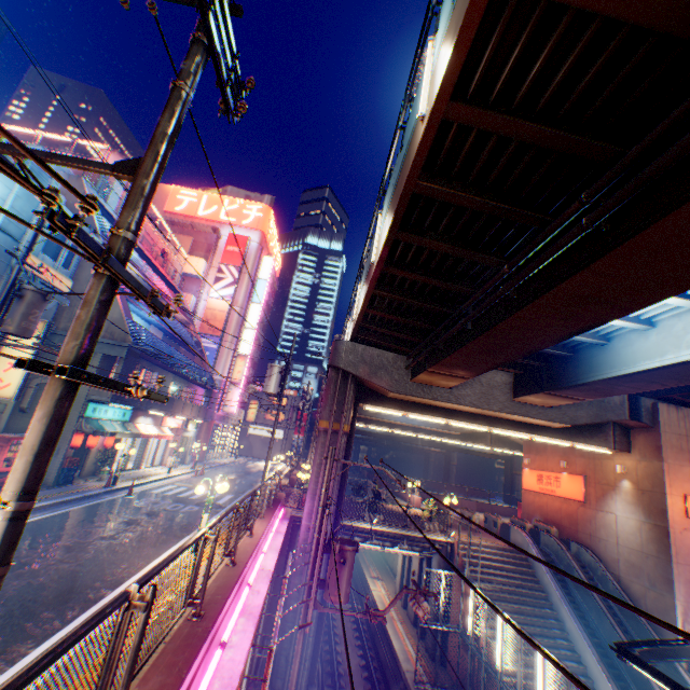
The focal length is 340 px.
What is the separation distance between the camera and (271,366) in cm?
1914

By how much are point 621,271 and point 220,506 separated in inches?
795

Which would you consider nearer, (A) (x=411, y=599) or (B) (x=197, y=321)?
(A) (x=411, y=599)

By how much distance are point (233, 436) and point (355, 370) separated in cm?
3788

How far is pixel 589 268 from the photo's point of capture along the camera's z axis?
21.0ft

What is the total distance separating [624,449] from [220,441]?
40.2 m

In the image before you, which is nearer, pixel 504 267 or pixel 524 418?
pixel 504 267

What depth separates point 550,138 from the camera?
554 centimetres

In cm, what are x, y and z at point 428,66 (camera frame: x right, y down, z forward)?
(147, -492, 609)

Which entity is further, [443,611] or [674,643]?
[443,611]

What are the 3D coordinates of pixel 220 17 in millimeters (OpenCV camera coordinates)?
(-1380, -3625, 3822)

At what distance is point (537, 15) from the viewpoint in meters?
4.38

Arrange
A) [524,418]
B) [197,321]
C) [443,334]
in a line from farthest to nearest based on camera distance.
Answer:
[197,321] > [524,418] > [443,334]

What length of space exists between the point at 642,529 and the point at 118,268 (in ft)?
81.5

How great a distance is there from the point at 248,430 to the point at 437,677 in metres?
50.3

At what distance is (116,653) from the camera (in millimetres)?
3371

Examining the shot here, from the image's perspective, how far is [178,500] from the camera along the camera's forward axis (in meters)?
18.5

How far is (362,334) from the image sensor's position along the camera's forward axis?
17.3 m

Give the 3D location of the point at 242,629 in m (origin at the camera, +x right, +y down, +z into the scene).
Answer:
(-2.03, 5.59, 6.79)

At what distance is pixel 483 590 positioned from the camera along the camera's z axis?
55.6ft

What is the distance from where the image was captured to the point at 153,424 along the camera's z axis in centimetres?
2492

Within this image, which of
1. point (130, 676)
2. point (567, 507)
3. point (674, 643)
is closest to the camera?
point (130, 676)

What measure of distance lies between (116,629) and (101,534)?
11.2 metres
